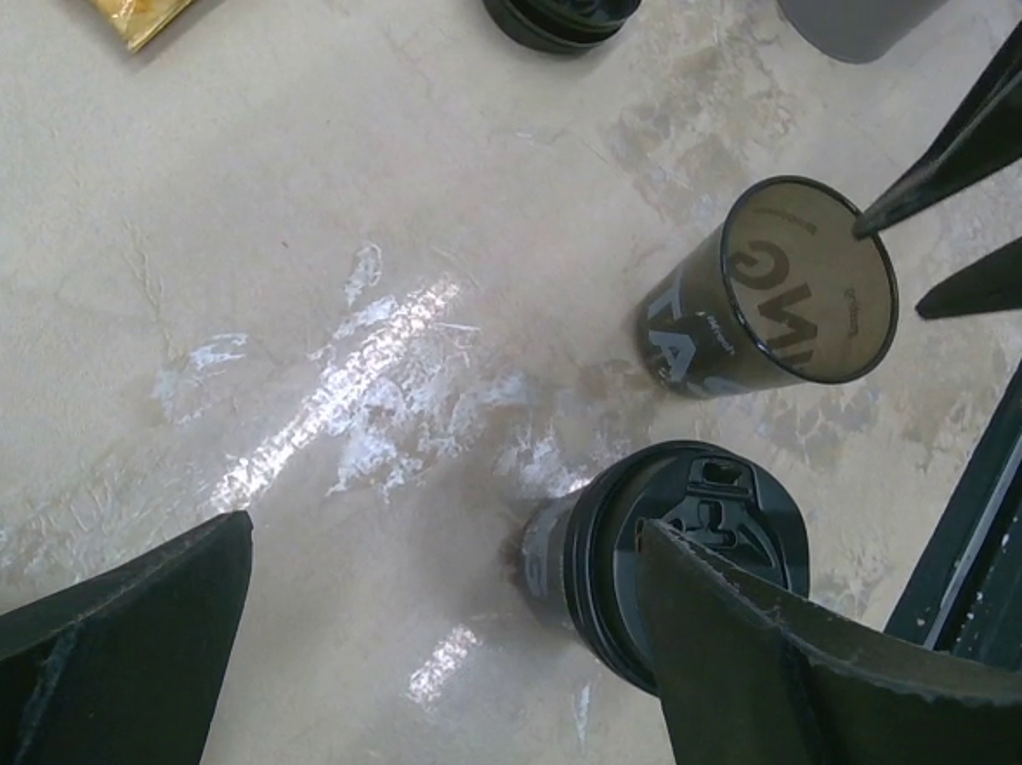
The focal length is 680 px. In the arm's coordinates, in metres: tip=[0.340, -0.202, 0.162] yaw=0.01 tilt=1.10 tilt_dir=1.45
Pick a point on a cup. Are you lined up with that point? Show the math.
Cup: at (781, 302)
Spot straight below the gripper: (366, 558)
Gap right in the image ~ 0.193 m
Gap up in the image ~ 0.125 m
Image right, in the arm's axes = (cos(yaw), sin(yaw)) = (cos(0.01), sin(0.01)) = (1.000, 0.010)
Image up, in the arm's axes = (-sin(yaw), cos(yaw)) = (-0.010, 1.000)
Move = gap right * image right + gap up * image up = 0.193 * (1.000, 0.010) + 0.125 * (-0.010, 1.000) = (0.192, 0.127) m
Target = tip + move = (0.340, -0.202) + (0.192, 0.127) = (0.532, -0.075) m
Distance to move = sqrt(0.192**2 + 0.127**2) = 0.230 m
Lined up (within 0.02 m)? 0.230 >= 0.02, so no
